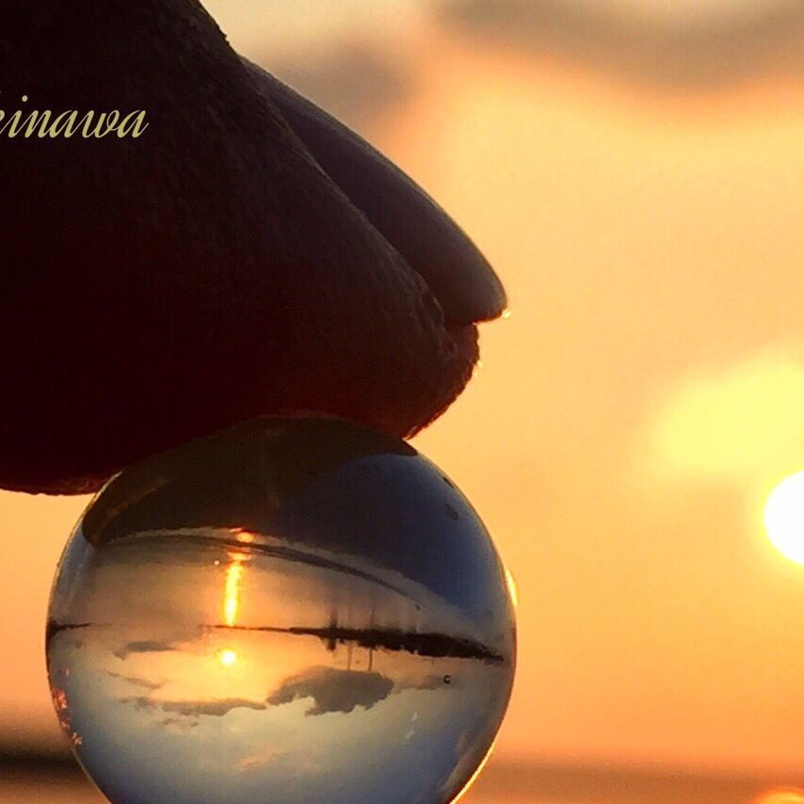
Depth estimate for the crystal ball, please. Give it in inches. Digits only.
3.0
